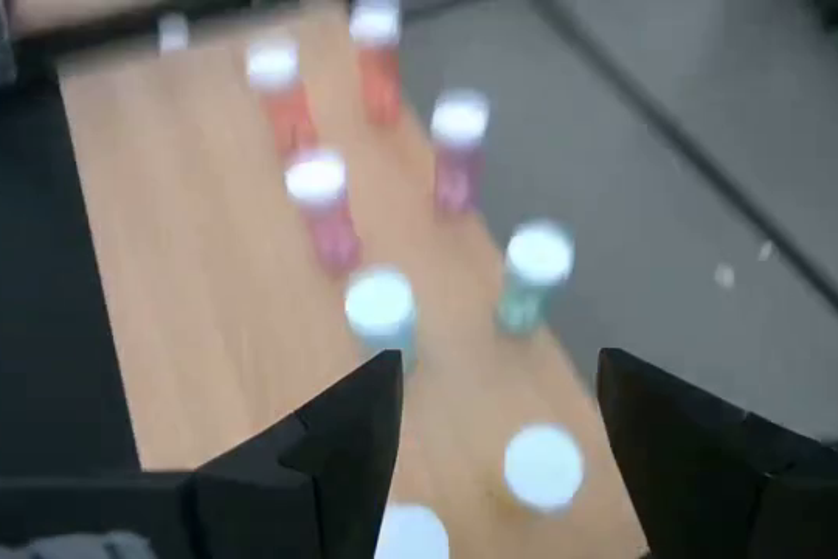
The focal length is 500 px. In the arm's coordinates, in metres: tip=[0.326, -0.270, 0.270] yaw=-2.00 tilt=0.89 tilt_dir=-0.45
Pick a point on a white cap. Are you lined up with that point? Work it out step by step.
White cap: at (543, 458)
Where the gripper would land if lowered vertically: (466, 472)
Error right in the picture ~ 0.023 m
Error up in the picture ~ -0.005 m, after correcting for the viewing angle (in raw pixels, the point is above the landing spot)
Picture right, in the arm's axes = (cos(yaw), sin(yaw)) = (cos(-2.00), sin(-2.00)) = (-0.416, -0.909)
Picture up, in the arm's axes = (-sin(yaw), cos(yaw)) = (0.909, -0.416)
Move = error right * picture right + error up * picture up = 0.023 * (-0.416, -0.909) + (-0.005) * (0.909, -0.416) = (-0.014, -0.019) m
Target = tip + move = (0.326, -0.270) + (-0.014, -0.019) = (0.312, -0.289) m
Distance to move = sqrt((-0.014)**2 + (-0.019)**2) = 0.024 m
Lined up (within 0.02 m)? 0.024 >= 0.02, so no
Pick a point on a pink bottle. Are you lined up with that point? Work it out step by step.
Pink bottle: at (315, 173)
Where the gripper would land if lowered vertically: (466, 472)
Error right in the picture ~ -0.067 m
Error up in the picture ~ 0.111 m
Picture right, in the arm's axes = (cos(yaw), sin(yaw)) = (cos(-2.00), sin(-2.00)) = (-0.416, -0.909)
Picture up, in the arm's axes = (-sin(yaw), cos(yaw)) = (0.909, -0.416)
Move = error right * picture right + error up * picture up = -0.067 * (-0.416, -0.909) + 0.111 * (0.909, -0.416) = (0.129, 0.015) m
Target = tip + move = (0.326, -0.270) + (0.129, 0.015) = (0.455, -0.255) m
Distance to move = sqrt(0.129**2 + 0.015**2) = 0.130 m
Lined up (within 0.02 m)? 0.130 >= 0.02, so no
